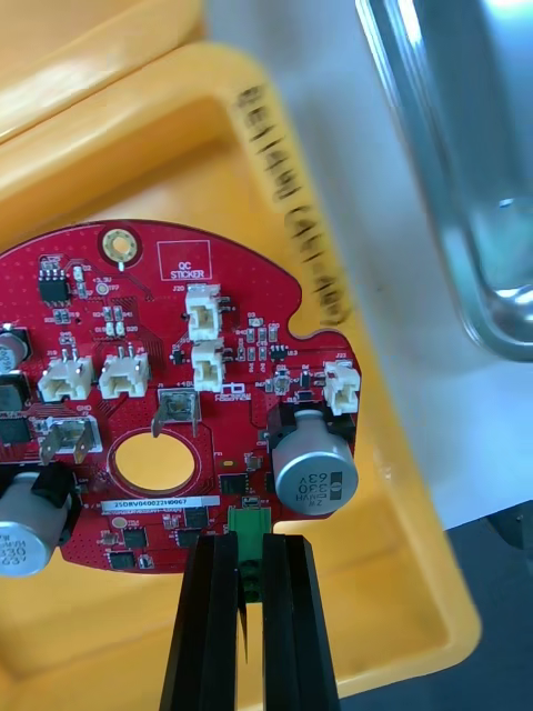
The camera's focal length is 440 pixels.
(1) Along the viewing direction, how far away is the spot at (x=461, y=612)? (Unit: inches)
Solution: 8.4 in.
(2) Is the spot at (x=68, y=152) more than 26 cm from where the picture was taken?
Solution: No.
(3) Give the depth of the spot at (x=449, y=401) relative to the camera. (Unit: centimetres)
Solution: 25.1 cm.
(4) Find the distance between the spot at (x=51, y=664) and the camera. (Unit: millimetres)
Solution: 318 mm.
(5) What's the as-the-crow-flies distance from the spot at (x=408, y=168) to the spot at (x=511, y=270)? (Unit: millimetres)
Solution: 75 mm.
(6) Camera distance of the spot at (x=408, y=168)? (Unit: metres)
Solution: 0.208 m.
